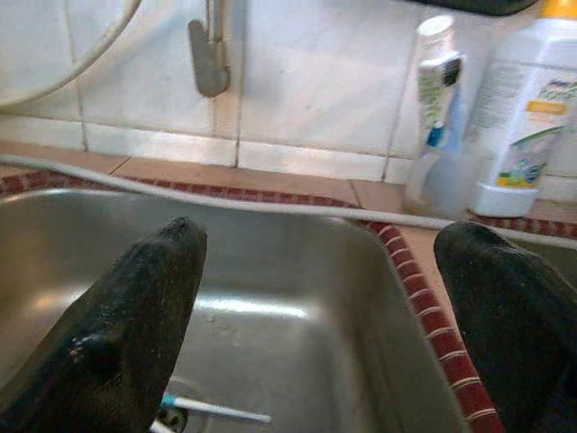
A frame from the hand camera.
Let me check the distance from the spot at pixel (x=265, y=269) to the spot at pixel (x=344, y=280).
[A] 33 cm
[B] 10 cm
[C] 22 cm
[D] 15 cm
[B] 10 cm
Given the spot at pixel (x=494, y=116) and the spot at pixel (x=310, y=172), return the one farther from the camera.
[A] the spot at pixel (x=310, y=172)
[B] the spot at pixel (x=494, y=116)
[A] the spot at pixel (x=310, y=172)
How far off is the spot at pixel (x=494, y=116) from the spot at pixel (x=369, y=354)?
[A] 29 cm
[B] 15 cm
[A] 29 cm
